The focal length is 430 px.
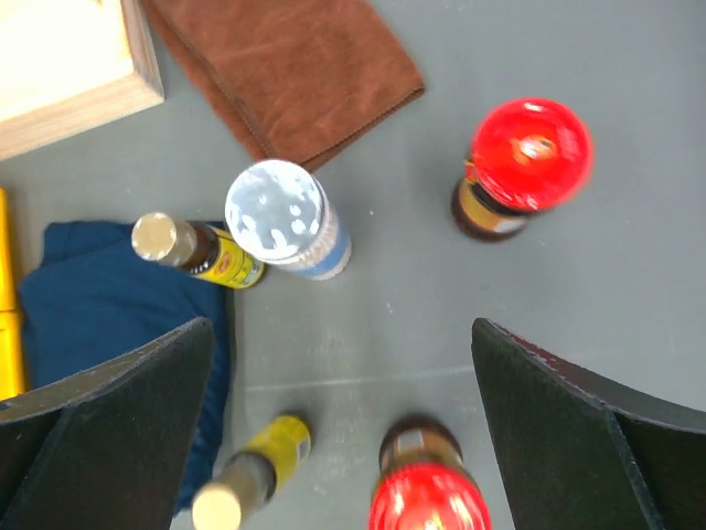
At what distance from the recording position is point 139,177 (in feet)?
1.378

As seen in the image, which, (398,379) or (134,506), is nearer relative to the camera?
(134,506)

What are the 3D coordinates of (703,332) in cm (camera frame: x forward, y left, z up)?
(34.6, -28.4, -5.2)

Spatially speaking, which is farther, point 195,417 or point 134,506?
point 195,417

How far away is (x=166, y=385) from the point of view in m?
0.109

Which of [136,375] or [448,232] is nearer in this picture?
[136,375]

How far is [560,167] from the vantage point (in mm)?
242

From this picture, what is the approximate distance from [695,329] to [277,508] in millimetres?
379

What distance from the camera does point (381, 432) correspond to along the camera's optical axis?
0.368 metres

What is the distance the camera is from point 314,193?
0.798ft

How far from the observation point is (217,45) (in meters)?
0.409

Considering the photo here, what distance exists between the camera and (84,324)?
0.373 metres

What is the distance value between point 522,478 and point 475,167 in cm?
18.6

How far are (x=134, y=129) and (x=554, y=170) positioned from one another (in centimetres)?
38.8

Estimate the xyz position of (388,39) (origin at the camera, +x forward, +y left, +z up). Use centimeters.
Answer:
(39.2, -3.3, 20.9)

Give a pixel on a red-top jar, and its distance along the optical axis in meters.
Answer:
(530, 155), 0.245 meters

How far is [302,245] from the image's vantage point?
24.4 centimetres

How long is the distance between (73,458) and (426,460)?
210 millimetres

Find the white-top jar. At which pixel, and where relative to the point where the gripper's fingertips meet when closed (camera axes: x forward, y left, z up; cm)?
[276, 210], offset (9.6, 4.0, 5.3)
